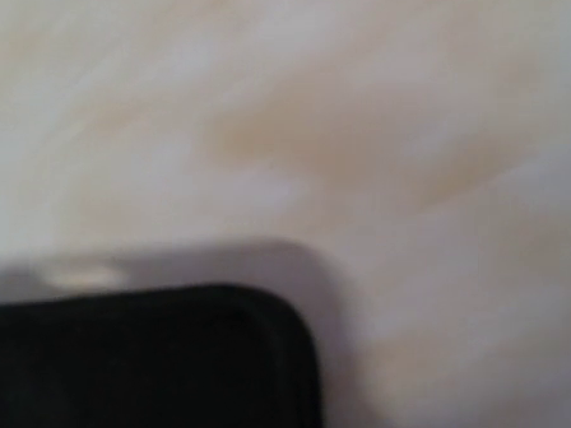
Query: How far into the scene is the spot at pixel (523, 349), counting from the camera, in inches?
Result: 3.6 inches, roughly.
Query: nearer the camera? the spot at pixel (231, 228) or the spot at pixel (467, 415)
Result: The spot at pixel (467, 415), by the look of it.
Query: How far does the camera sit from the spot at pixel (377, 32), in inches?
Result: It's roughly 4.2 inches from the lens.
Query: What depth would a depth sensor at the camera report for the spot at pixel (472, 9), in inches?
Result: That's 4.0 inches.
